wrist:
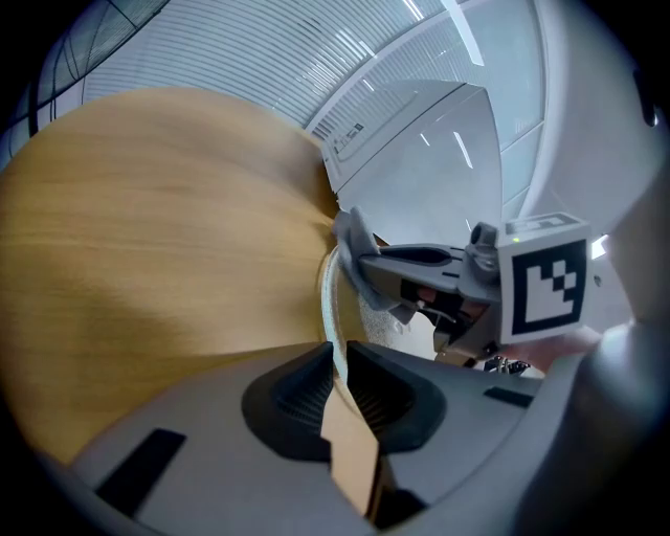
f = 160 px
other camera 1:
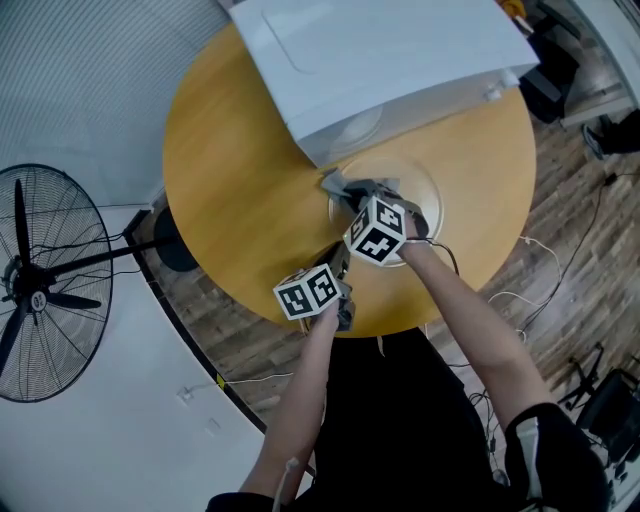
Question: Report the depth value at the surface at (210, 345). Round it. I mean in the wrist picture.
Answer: 6 cm

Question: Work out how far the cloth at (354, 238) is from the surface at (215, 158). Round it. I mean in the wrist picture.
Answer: 18 cm

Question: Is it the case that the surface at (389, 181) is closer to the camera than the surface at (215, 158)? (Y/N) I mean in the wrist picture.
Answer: N

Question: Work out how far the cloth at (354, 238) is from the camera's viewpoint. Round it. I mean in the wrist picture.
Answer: 17 cm

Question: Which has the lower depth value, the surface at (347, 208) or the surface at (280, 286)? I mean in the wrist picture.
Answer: the surface at (280, 286)

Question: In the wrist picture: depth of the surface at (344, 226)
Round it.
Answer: 18 cm

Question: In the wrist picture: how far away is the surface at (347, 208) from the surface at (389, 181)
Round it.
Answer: 7 cm

